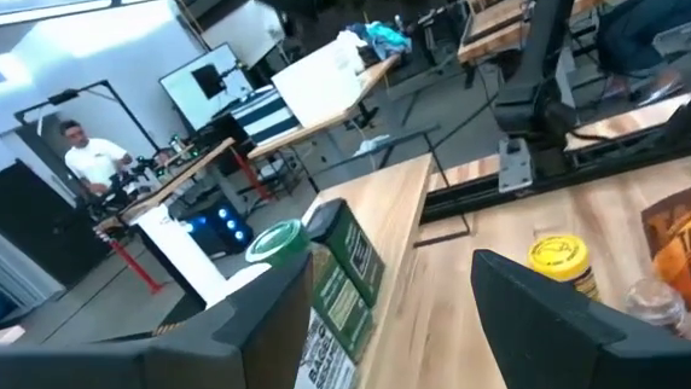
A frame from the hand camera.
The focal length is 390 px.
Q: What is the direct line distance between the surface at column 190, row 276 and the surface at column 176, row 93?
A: 3.24 m
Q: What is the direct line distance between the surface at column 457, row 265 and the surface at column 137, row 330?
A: 3.32 m
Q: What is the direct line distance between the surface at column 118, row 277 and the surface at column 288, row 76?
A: 3.73 m
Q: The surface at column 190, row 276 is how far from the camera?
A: 1.71 m
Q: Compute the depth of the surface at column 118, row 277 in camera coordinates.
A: 4.67 m
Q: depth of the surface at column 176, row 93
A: 4.36 m
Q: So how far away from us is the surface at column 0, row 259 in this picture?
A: 4.36 m
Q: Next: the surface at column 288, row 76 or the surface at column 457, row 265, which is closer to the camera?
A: The surface at column 457, row 265
